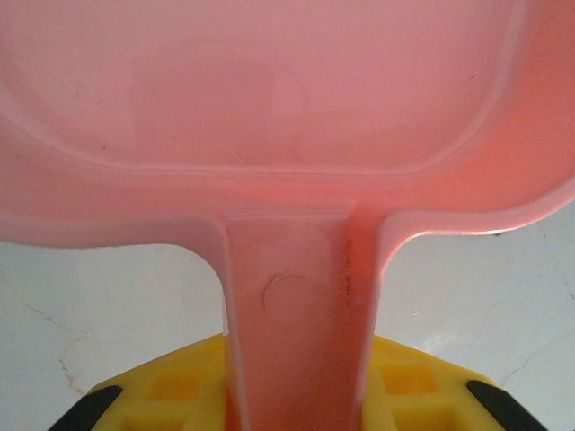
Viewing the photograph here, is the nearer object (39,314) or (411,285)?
(39,314)

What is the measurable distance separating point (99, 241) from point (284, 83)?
0.054 metres

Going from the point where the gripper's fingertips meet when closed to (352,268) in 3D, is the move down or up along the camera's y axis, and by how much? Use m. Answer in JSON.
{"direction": "up", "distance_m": 0.025}

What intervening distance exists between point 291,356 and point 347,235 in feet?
0.078

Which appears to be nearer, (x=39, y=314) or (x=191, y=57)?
(x=191, y=57)

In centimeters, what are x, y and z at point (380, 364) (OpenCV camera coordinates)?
(1.9, 3.0, 7.1)

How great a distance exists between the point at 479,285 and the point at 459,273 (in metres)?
0.025

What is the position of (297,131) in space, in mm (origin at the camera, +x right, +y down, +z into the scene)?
(2, -20, 85)

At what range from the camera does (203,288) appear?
0.295 meters

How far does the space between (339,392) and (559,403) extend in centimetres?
42.3

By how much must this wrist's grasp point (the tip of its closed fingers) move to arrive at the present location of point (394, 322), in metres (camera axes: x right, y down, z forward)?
(0.098, 0.065, 0.234)

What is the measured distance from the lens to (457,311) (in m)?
0.342

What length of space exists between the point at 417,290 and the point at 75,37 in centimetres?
32.9

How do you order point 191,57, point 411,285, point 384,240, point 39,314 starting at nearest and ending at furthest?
point 384,240
point 191,57
point 39,314
point 411,285

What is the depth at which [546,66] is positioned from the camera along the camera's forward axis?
0.258 feet

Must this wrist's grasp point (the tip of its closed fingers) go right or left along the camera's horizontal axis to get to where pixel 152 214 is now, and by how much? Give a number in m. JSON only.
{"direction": "left", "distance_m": 0.023}

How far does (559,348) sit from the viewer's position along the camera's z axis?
0.361 metres

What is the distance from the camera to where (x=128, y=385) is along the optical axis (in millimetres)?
66

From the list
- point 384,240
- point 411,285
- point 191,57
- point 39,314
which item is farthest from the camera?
point 411,285

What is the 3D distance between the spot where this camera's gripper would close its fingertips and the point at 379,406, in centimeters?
3.7

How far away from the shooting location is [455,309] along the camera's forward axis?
1.120 feet

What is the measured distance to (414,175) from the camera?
0.275 ft

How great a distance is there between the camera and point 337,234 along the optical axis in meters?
0.062

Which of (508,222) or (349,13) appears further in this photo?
(349,13)

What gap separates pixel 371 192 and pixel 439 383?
0.129 ft

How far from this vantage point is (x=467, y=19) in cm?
8.5

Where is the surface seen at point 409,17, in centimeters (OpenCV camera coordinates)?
(2.9, -4.7, 8.4)
